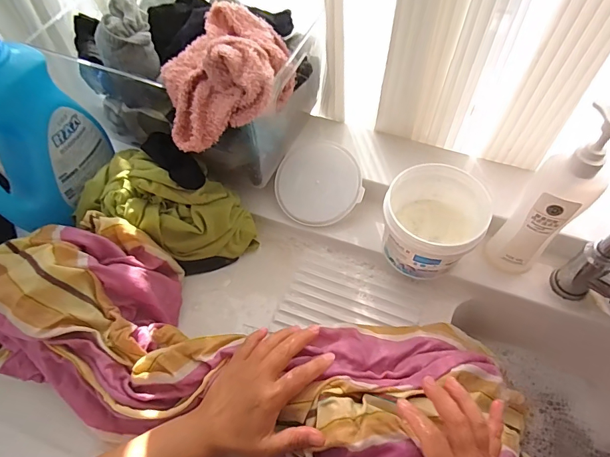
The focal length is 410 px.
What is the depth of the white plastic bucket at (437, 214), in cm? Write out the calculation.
Edges: (435, 163), (435, 277)
Real size ~ 14.8 cm
Apparent size = 277 - 163 = 114 px
Distance = focal length * real size / apparent size = 410 * 14.8 / 114 = 53.2 cm
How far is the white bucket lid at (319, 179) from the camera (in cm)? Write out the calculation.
Edges: (273, 189), (364, 189)
Real size ~ 13.2 cm
Apparent size = 364 - 273 = 91 px
Distance = focal length * real size / apparent size = 410 * 13.2 / 91 = 59.5 cm
